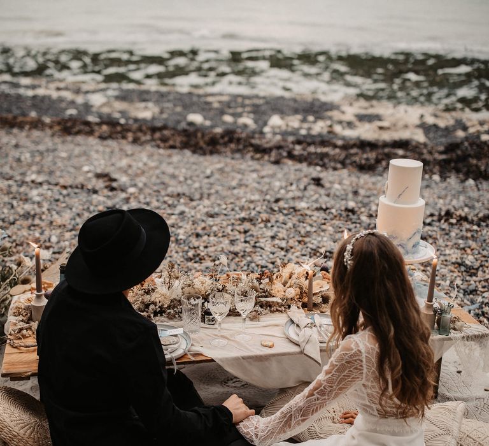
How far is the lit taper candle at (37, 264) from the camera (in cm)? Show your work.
Edges: (34, 243), (40, 293)
Real span ≈ 28.9 cm
Apparent span = √((40 − 34)² + (293 − 243)²) = 50 px
Focal length ≈ 530 px
Distance from the camera = focal length × real span ÷ apparent span = 530 × 28.9 ÷ 50 = 306.3 cm
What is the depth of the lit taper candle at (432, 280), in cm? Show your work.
Edges: (436, 257), (429, 303)
Real span ≈ 27.0 cm
Apparent span = √((436 − 429)² + (303 − 257)²) = 47 px
Distance from the camera = focal length × real span ÷ apparent span = 530 × 27.0 ÷ 47 = 304.5 cm
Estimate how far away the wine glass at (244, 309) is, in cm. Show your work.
Edges: (246, 289), (240, 341)
Real span ≈ 29.3 cm
Apparent span = √((246 − 240)² + (341 − 289)²) = 52 px
Distance from the camera = focal length × real span ÷ apparent span = 530 × 29.3 ÷ 52 = 298.6 cm
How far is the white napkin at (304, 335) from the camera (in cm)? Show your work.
Edges: (296, 306), (318, 363)
Real span ≈ 34.0 cm
Apparent span = √((318 − 296)² + (363 − 306)²) = 61 px
Distance from the camera = focal length × real span ÷ apparent span = 530 × 34.0 ÷ 61 = 295.4 cm
